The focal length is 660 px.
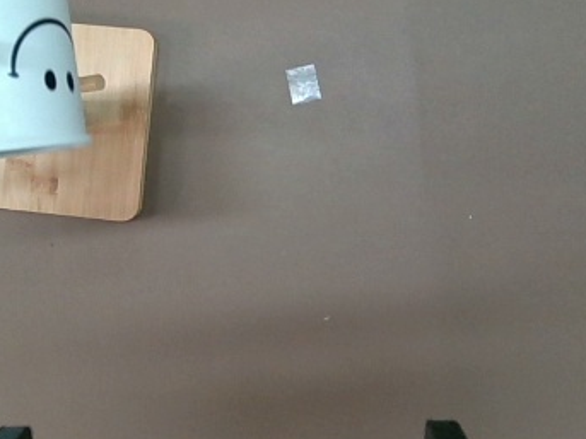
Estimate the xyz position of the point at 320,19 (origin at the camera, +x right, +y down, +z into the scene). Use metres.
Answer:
(0.022, -0.165, 0.540)

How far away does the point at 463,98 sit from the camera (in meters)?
0.541

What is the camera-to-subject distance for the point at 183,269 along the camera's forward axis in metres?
0.556

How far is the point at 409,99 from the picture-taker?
542 mm

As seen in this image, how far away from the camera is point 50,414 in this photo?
0.568 meters

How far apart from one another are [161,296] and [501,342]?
0.284 m

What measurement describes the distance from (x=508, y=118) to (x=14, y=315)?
0.446 metres

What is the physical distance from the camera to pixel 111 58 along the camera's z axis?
1.766 ft

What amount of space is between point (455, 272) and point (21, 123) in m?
0.379

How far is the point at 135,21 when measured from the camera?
54.5cm

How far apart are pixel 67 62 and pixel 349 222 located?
0.987 feet

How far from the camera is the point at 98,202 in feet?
1.791

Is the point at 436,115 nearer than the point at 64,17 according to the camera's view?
No

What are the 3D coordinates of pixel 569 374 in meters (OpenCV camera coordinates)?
(0.226, 0.127, 0.552)

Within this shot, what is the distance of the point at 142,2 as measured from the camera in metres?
0.544

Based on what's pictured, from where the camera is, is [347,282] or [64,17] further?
[347,282]

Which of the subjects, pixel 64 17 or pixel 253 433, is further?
pixel 253 433

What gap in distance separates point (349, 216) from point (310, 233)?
0.035 m

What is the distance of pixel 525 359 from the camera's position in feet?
1.811

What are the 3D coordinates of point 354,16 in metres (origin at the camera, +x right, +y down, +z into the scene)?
(0.050, -0.168, 0.539)

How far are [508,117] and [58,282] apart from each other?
400mm
